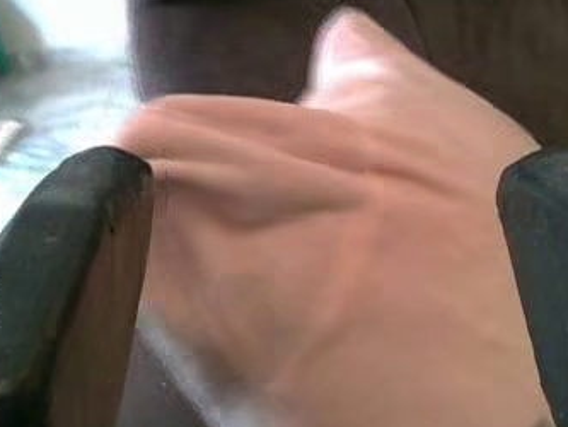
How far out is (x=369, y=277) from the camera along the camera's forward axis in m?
0.275

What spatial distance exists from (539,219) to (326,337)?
0.182 m

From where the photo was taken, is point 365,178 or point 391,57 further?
point 391,57

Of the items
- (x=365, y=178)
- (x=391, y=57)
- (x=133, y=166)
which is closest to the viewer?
(x=133, y=166)

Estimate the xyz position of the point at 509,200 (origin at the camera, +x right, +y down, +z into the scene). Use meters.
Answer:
(0.034, -0.002, 0.104)

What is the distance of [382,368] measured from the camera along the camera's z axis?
0.872ft

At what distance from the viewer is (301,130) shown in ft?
0.962

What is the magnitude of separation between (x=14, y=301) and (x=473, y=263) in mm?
252

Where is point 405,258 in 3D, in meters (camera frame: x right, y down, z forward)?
(0.049, 0.017, 0.282)

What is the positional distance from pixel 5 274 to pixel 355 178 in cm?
23.2

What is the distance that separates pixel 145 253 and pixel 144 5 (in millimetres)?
648

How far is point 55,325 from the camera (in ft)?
0.202

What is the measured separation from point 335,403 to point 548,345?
0.596 ft

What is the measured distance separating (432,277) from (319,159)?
2.59 inches

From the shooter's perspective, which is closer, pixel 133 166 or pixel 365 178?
pixel 133 166

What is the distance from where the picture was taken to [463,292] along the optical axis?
284 millimetres

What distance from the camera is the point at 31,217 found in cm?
7.4

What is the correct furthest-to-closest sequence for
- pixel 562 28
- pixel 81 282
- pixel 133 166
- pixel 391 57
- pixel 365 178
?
pixel 562 28 > pixel 391 57 > pixel 365 178 > pixel 133 166 > pixel 81 282

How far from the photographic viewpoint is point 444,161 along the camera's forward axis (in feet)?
1.042

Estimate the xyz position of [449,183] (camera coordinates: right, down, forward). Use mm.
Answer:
(74, -14, 309)

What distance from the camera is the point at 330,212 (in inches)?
11.03

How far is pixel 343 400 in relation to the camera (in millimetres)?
264
